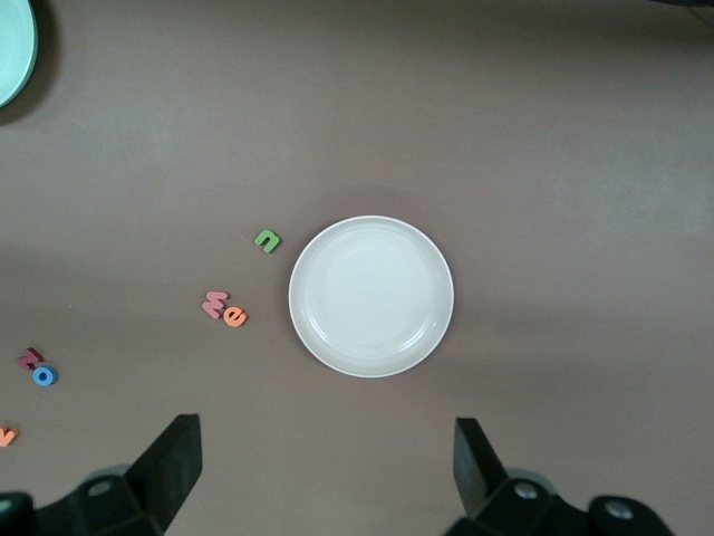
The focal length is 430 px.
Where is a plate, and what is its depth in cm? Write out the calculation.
Location: (370, 293)
Endpoints: (289, 296), (453, 296)
Size in the image = 453 - 289 = 164 px
True size ~ 19.8 cm
Depth = focal length * true size / size in the image = 430 * 19.8 / 164 = 51.9 cm
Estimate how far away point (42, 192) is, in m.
0.526
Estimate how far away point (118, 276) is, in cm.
54.0
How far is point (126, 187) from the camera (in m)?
0.524
